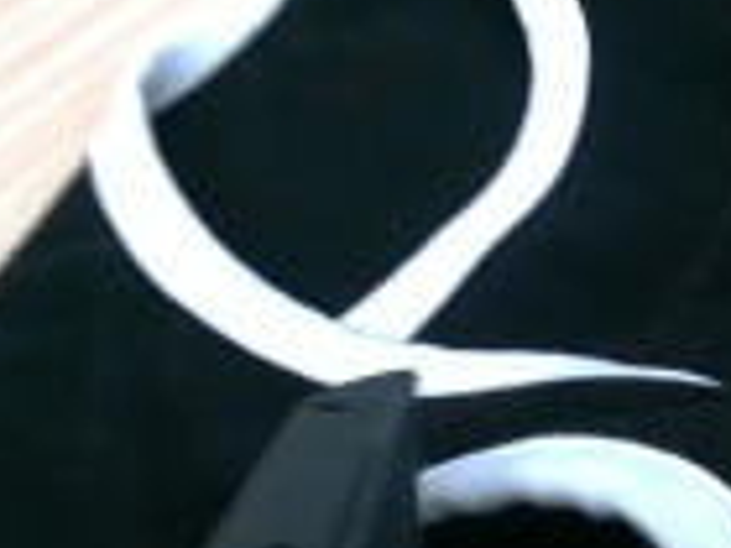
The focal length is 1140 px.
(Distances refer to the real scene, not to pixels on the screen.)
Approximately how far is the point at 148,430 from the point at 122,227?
3.6 cm

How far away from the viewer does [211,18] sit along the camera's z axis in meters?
0.219

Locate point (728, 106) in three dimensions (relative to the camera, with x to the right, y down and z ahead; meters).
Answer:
(0.063, -0.029, 0.193)

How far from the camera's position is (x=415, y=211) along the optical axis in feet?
0.613

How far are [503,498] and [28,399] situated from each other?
7.7 centimetres

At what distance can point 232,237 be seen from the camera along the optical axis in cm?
19.0

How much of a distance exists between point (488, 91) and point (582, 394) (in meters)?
0.064

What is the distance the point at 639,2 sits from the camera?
0.209 meters

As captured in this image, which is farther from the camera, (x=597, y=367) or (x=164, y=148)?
(x=164, y=148)

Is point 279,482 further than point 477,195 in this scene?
No

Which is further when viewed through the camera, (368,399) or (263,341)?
(263,341)

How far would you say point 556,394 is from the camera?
0.161 m

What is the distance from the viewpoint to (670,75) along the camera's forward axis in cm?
19.8

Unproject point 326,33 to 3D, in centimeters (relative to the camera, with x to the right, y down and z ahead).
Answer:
(-0.6, -4.3, 21.3)

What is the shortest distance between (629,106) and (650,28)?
0.020m

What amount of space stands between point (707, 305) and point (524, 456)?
5.3 centimetres

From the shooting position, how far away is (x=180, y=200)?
19.1 cm

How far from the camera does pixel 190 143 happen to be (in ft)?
0.663

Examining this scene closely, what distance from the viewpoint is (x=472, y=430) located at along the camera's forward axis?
155 mm

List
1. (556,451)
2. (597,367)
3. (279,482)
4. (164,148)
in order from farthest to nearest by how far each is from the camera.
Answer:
(164,148)
(597,367)
(556,451)
(279,482)

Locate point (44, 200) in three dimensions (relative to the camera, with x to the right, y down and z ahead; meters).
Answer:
(-0.052, -0.011, 0.201)

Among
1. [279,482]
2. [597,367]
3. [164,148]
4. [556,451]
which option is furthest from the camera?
[164,148]

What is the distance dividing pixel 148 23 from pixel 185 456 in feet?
0.314
